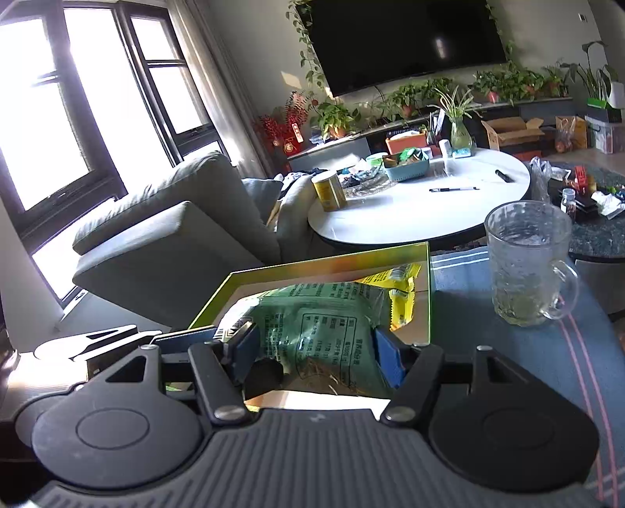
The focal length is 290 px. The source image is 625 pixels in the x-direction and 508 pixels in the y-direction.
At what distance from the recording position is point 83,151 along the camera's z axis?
95.4cm

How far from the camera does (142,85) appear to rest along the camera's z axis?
1330 millimetres

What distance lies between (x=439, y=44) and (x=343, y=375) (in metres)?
2.390

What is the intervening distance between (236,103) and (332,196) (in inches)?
64.28

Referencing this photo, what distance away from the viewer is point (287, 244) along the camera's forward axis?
2.515ft

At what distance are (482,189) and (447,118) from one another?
457mm

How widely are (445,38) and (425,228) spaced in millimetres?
1983

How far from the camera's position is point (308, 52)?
1820 millimetres

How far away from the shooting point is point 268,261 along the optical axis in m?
0.704

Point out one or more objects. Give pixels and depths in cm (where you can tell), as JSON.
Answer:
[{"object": "yellow snack packet", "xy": [402, 297], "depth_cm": 24.8}, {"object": "glass mug", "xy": [527, 262]}, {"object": "box", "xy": [313, 266], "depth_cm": 33.5}, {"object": "grey sofa", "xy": [164, 226], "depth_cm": 46.2}]

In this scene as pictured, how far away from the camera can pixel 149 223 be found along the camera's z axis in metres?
0.492

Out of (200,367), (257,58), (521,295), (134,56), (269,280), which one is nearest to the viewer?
(200,367)

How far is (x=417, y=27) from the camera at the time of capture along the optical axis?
1537 millimetres

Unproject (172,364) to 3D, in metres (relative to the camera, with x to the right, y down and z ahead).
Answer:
(-0.044, 0.032, 0.078)

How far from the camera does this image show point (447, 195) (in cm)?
68.9

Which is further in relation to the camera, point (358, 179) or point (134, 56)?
point (134, 56)

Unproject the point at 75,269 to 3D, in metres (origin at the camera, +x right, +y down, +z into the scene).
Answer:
(-0.658, 0.027, 0.592)

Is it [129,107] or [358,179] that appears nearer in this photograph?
[358,179]
